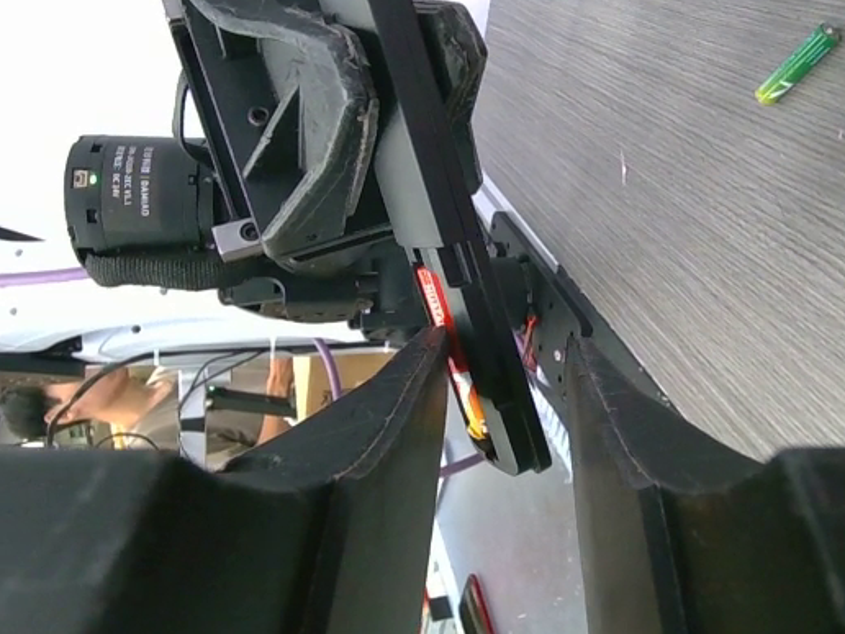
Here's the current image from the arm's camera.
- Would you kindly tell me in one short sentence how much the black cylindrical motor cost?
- I'm sorry, but the photo can't show what the motor cost.
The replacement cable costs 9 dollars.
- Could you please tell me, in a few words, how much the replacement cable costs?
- It costs 9 dollars.
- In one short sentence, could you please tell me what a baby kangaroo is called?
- A baby kangaroo is called a joey.
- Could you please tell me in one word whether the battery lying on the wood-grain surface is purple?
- Green.
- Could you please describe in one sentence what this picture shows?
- A robot's wrist camera looks past dark gripper fingers at another black robotic arm holding a narrow case with a battery in it, beside a grey wood-grain tabletop, with a person in the background.
